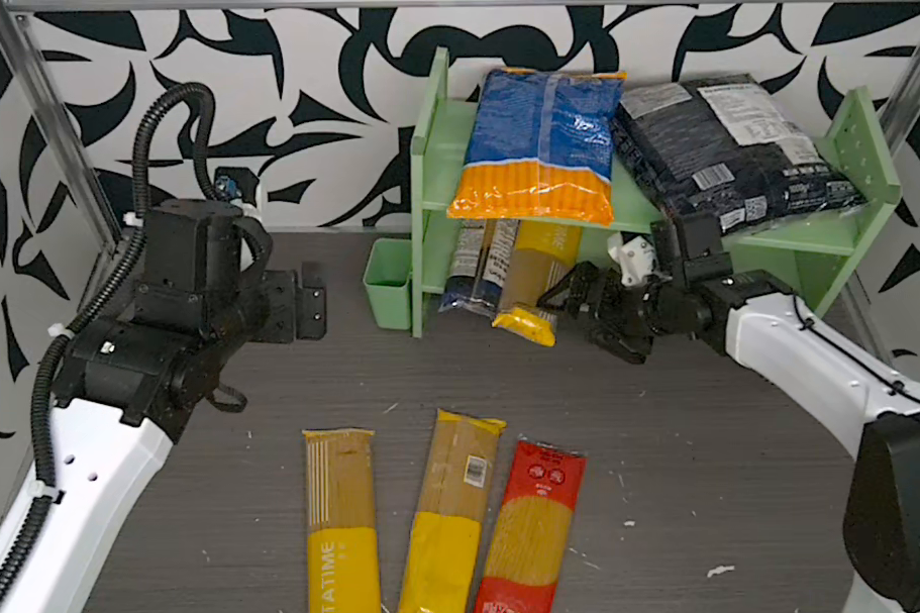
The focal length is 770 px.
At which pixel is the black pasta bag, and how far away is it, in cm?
(724, 152), 84.9 cm
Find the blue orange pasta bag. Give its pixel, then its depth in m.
(541, 144), 0.857 m
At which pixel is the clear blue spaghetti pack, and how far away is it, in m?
(483, 258), 0.986 m
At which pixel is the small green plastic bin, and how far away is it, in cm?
(387, 272), 111.1 cm
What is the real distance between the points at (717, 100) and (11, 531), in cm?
83.0
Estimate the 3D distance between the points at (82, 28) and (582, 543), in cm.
91.5
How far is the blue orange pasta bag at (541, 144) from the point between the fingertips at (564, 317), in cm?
20.9
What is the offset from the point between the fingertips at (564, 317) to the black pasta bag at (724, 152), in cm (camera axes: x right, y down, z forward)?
16.6, -18.3, -7.7
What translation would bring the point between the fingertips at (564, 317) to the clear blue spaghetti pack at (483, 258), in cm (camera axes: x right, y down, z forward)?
-9.4, -7.6, 6.0
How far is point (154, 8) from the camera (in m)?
0.988
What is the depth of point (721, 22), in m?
1.014
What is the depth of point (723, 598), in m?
0.864
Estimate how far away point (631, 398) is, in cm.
103.9
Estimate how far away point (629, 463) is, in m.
0.972
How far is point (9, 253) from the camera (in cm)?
100.9
